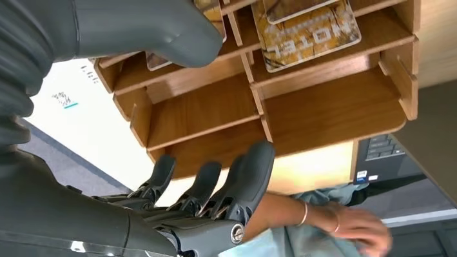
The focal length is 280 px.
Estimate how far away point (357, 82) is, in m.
0.229
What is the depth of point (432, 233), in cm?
320.5
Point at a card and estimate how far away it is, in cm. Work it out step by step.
Pixel: (321, 31)
Edges: (259, 38), (352, 14)
Span in the image = sqrt((352 - 259)^2 + (38 - 14)^2) = 96 px
Real span: about 5.5 cm
Distance from the camera = focal length * real span / span in the image = 280 * 5.5 / 96 = 16.0 cm
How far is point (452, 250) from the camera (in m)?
3.094
